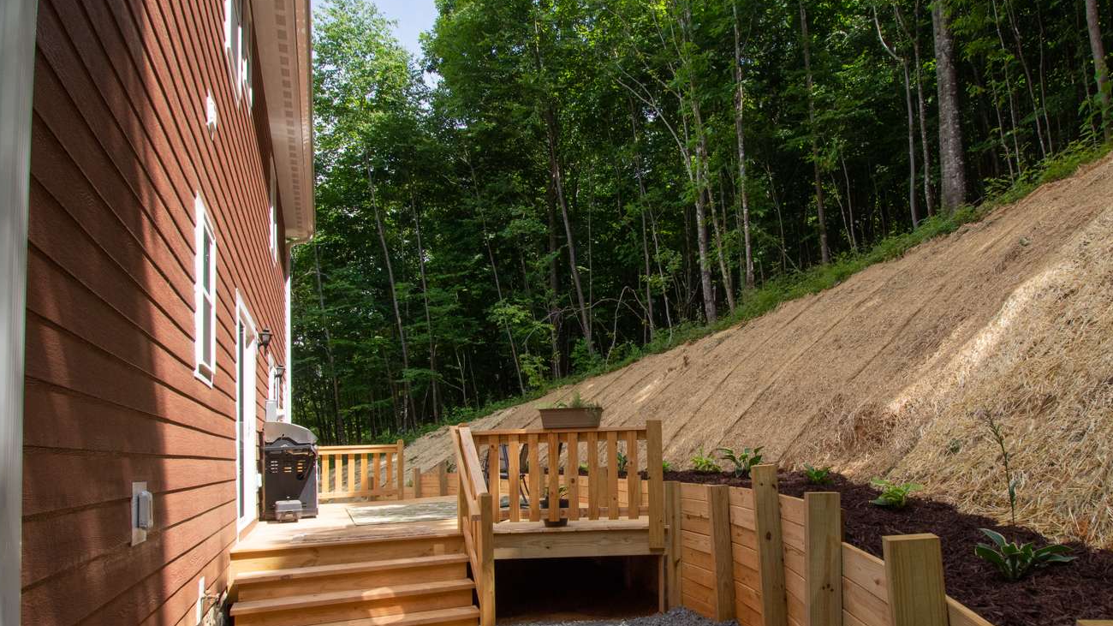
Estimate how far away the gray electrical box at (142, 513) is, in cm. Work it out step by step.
Edge pixels: (142, 481), (143, 542)
Physical span ≈ 23.5 cm
Apparent span = √((143 - 142)² + (542 - 481)²) = 61 px
Focal length ≈ 790 px
Distance from the camera = focal length × physical span / apparent span = 790 × 23.5 / 61 = 304.3 cm
